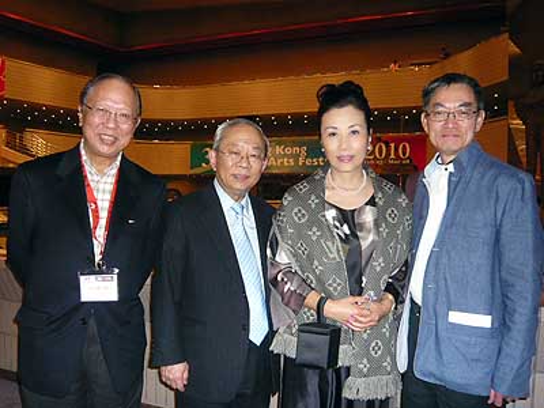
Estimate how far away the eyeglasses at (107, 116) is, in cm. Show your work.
Edges: (84, 107), (136, 119)
Actual size ≈ 15.8 cm
Size in pixels = sqrt((136 - 84)^2 + (119 - 107)^2) = 53 px
Focal length ≈ 490 px
Depth = focal length * actual size / size in pixels = 490 * 15.8 / 53 = 146.1 cm
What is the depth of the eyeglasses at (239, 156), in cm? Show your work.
Edges: (222, 156), (265, 159)
Actual size ≈ 14.0 cm
Size in pixels = sqrt((265 - 222)^2 + (159 - 156)^2) = 43 px
Depth = focal length * actual size / size in pixels = 490 * 14.0 / 43 = 159.5 cm
